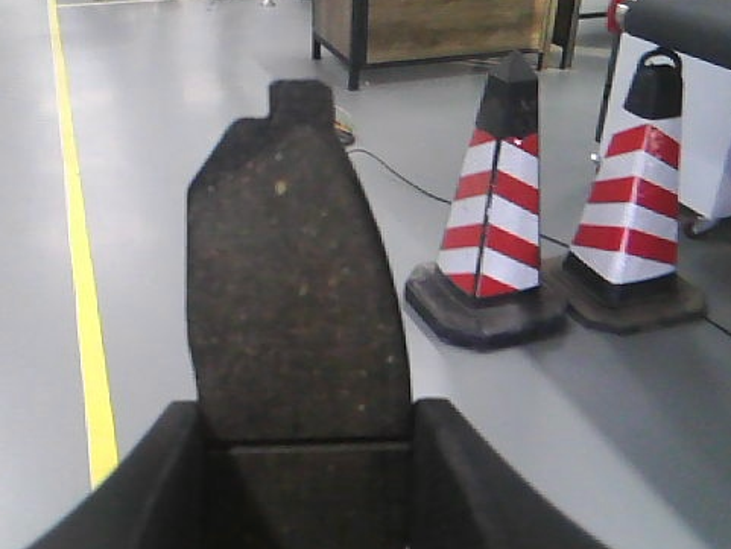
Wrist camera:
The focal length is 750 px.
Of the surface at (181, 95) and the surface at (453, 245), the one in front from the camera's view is the surface at (453, 245).
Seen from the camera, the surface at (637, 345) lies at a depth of 1.88 m.
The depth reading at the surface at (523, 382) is 1.76 m.
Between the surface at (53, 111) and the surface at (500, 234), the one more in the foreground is the surface at (500, 234).
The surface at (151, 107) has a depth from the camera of 3.30 m.
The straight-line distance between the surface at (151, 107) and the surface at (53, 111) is 0.43 m.
